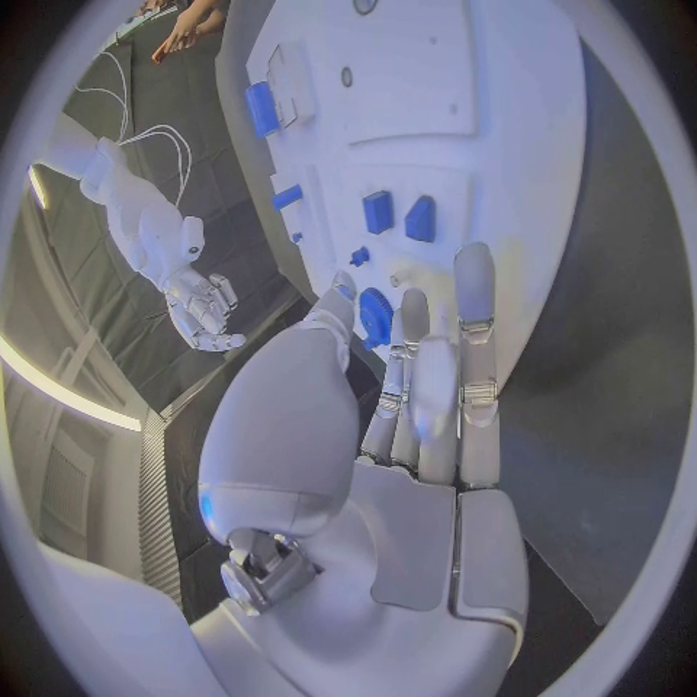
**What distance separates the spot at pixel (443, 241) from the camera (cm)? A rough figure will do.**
roughly 11 centimeters

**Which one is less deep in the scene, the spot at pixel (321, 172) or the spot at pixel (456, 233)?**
the spot at pixel (456, 233)

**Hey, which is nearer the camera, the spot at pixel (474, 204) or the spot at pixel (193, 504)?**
the spot at pixel (474, 204)

